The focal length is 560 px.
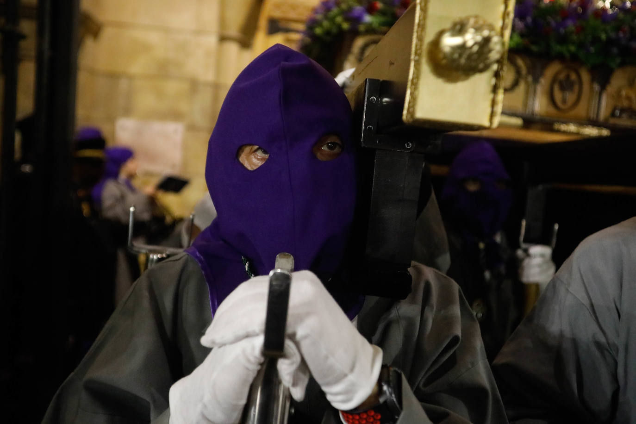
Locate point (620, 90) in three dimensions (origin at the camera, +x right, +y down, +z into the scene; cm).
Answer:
(194, -78, 356)

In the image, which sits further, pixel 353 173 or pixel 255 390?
pixel 353 173

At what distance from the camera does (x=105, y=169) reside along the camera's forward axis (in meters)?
5.55

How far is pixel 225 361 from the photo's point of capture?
937mm

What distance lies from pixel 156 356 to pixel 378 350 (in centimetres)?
54

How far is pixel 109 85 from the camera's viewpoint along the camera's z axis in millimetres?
7668

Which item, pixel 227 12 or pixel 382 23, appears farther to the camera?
pixel 227 12

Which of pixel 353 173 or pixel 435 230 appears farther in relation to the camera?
pixel 435 230

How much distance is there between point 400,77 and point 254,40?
7.64 m

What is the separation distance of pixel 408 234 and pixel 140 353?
2.18 feet

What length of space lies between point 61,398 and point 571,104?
341cm

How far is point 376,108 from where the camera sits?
114 centimetres

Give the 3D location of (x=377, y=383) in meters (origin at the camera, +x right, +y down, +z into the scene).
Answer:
(0.11, 0.32, 1.05)

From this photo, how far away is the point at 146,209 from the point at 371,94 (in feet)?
14.0

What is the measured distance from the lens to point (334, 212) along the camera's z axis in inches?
47.2

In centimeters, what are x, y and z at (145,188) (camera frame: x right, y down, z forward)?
(-210, -29, 677)

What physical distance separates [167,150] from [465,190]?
538cm

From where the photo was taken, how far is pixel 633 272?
145cm

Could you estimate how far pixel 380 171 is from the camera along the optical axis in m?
1.17

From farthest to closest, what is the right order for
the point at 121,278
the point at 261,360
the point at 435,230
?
the point at 121,278
the point at 435,230
the point at 261,360

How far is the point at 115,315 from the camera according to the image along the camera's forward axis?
54.0 inches

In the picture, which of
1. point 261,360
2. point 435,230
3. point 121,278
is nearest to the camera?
point 261,360

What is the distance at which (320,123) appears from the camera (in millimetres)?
1216
